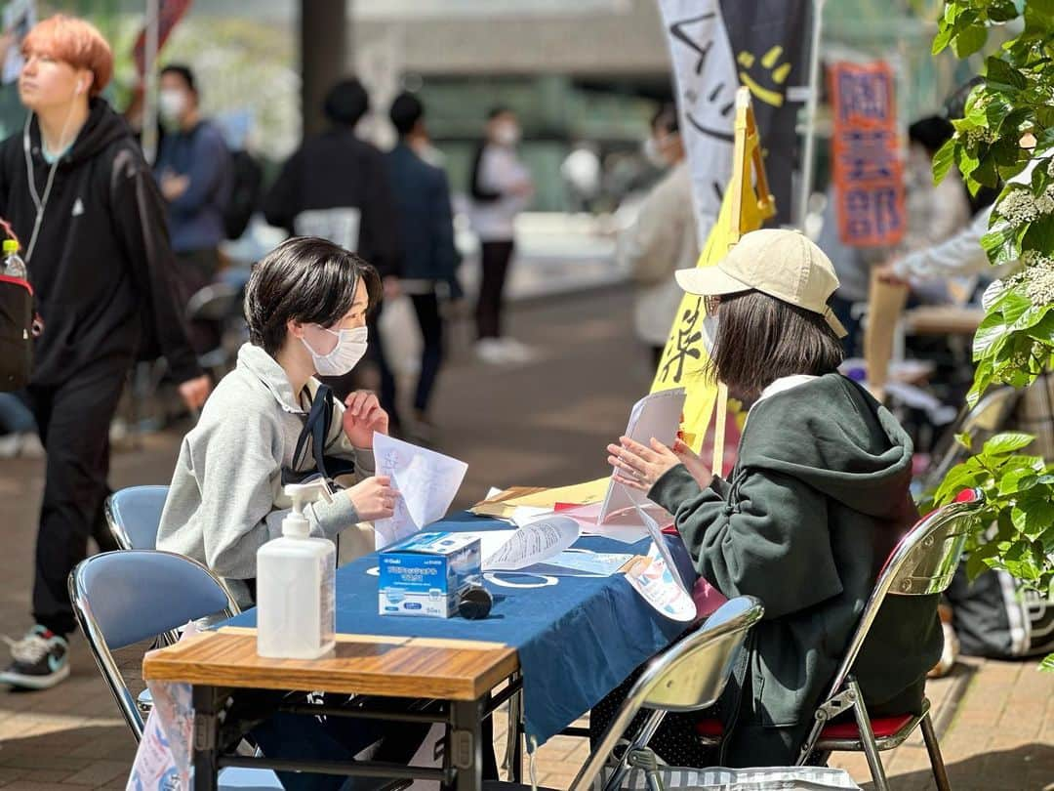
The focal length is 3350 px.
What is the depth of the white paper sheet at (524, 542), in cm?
710.9
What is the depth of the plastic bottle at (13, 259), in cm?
980.5
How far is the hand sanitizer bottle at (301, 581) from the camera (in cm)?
560.9
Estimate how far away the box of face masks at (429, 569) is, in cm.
621.1
